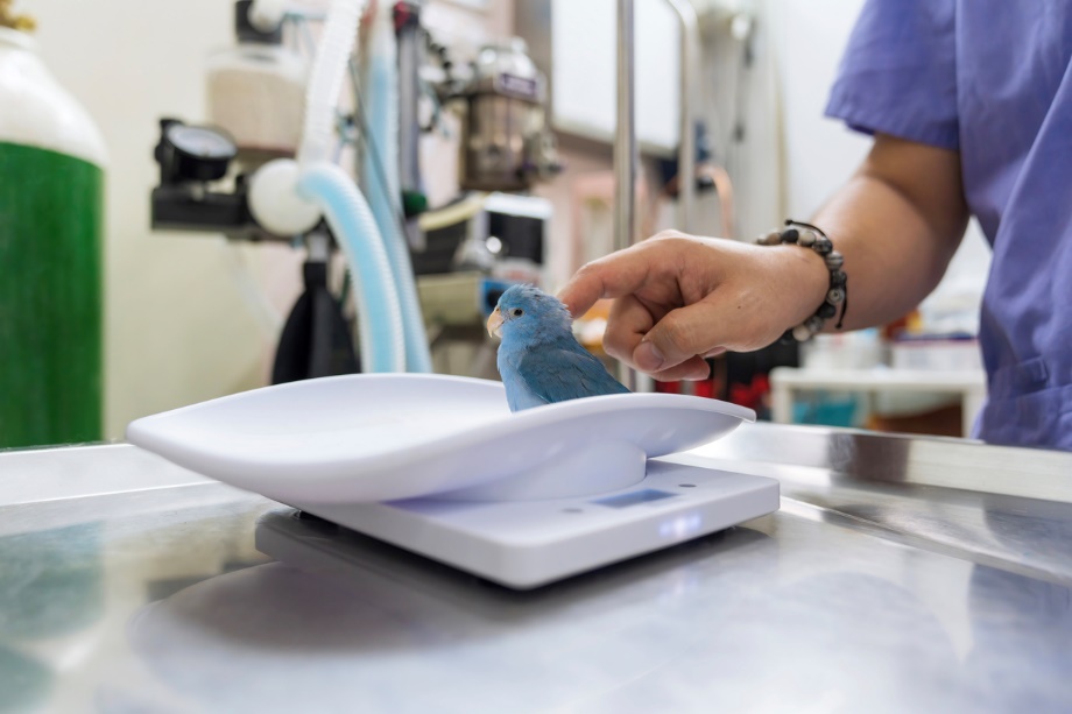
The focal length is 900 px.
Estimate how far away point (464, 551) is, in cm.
33.8
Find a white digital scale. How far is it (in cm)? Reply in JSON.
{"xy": [472, 467], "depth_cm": 35.0}
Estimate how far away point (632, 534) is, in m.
0.357
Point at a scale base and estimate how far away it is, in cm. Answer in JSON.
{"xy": [561, 522], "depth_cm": 35.1}
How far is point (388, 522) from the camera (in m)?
0.361
